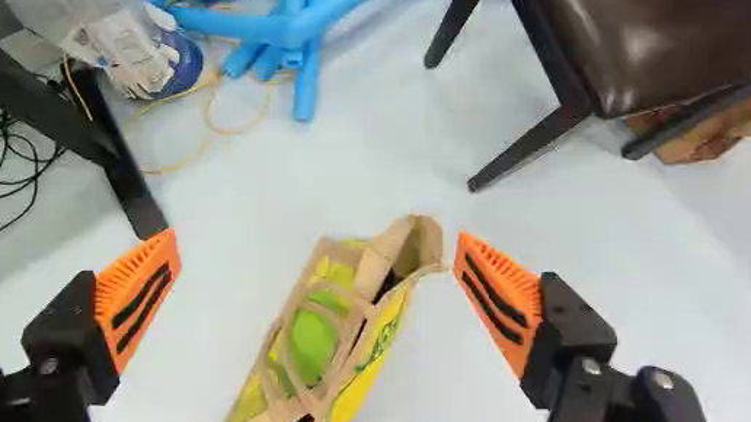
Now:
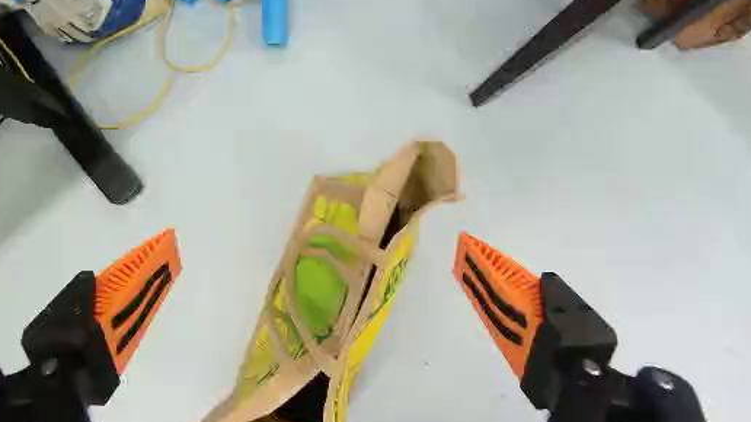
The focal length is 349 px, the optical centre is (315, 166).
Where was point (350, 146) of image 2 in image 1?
[356, 214]
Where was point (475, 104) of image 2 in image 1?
[472, 190]
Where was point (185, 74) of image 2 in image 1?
[222, 135]
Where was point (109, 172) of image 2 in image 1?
[142, 210]
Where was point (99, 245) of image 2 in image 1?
hidden
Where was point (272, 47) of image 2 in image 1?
[299, 122]
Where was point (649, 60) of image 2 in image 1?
[630, 168]
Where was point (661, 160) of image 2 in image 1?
[646, 263]
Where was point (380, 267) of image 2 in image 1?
[370, 320]
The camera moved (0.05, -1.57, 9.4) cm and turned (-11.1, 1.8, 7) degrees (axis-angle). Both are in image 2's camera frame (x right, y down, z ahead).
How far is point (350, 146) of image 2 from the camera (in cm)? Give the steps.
Same point in image 1: (356, 214)
Lens distortion: small
Corrected for the turn = (356, 214) rotated by (11.1, -1.8, -7) degrees = (346, 142)
Parallax in x = 346 - 350 = -4 px, too small to triangulate
Depth: about 77.3 cm
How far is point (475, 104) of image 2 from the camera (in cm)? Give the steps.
Same point in image 1: (472, 190)
Lens distortion: small
Corrected for the turn = (472, 190) rotated by (11.1, -1.8, -7) degrees = (458, 104)
Parallax in x = 458 - 475 = -17 px
Pixels from centre = 458 - 315 = 143 px
Depth = (focal length * move right - pixels from centre * move ahead) / parallax = (349 * 0.05 - 143 * 9.4) / (-17) = (17.45 - 1344.2) / (-17) = -1326.75 / (-17) = 78.0 cm
